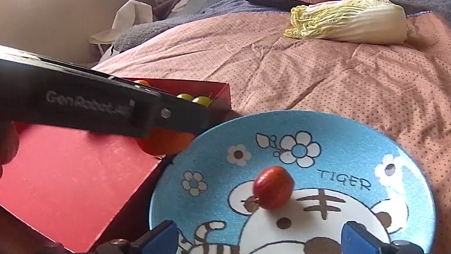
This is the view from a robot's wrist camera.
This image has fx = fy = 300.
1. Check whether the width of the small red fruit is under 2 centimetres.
no
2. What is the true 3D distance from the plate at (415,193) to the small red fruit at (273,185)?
About 10.7 centimetres, straight-line.
